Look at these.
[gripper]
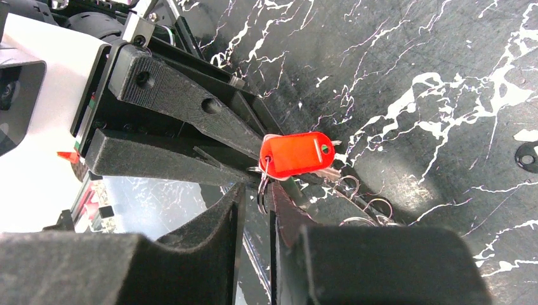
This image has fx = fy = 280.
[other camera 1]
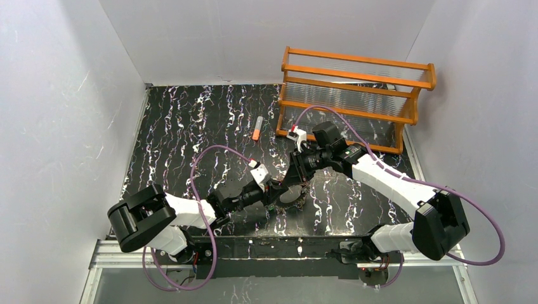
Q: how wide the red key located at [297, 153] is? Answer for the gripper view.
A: 23mm
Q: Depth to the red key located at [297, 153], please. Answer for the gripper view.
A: 154mm
